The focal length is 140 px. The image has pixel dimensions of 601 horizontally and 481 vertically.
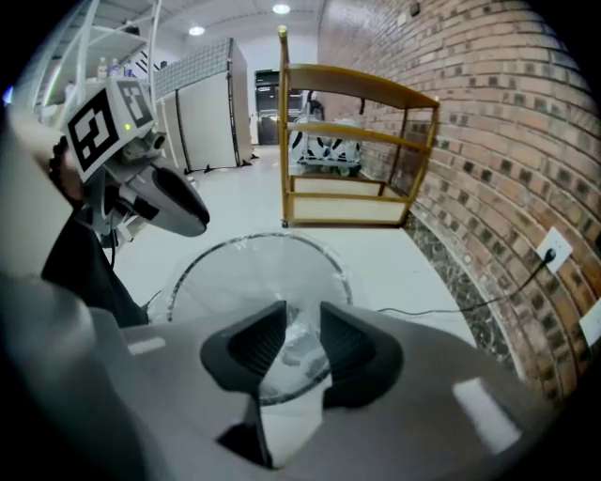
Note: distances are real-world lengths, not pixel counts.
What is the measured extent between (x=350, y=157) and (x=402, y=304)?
1344mm

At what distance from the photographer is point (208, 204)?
904 millimetres

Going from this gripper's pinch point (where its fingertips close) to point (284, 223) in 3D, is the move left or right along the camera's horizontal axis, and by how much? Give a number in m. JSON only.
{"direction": "left", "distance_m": 0.085}

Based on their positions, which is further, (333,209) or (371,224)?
(371,224)

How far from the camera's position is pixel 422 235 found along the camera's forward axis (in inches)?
22.84

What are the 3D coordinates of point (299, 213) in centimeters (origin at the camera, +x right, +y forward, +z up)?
(-1.8, 64.4, 10.0)

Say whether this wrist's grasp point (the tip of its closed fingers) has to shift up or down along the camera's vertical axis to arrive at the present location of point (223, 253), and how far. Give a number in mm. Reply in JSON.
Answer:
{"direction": "up", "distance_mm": 24}

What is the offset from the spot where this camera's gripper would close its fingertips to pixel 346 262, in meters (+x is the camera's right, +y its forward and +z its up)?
(0.174, 0.427, -0.052)

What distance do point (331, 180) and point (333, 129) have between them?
40.4cm

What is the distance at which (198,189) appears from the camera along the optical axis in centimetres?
116.4

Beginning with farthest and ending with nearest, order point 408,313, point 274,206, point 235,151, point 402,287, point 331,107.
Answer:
point 331,107
point 235,151
point 274,206
point 402,287
point 408,313

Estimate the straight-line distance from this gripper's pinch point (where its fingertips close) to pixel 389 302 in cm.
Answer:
44.1

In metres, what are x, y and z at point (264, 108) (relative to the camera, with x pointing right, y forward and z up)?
(-1.368, 3.939, 4.503)

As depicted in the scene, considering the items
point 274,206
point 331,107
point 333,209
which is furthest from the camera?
point 331,107

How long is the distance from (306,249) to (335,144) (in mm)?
1350

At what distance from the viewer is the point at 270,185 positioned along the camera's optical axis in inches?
46.45

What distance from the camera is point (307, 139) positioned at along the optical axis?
113.8cm

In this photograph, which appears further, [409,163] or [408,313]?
[409,163]

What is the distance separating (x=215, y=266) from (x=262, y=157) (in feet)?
9.135

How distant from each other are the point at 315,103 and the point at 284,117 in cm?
374.2

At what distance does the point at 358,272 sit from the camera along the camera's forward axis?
1.623 ft

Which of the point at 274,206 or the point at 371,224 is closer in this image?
the point at 371,224

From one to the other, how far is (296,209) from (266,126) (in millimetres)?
5355

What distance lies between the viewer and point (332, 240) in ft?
2.065

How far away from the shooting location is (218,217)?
766mm

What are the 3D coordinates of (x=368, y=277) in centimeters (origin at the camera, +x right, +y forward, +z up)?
(23.8, 47.7, -15.3)

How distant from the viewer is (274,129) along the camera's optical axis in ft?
14.109
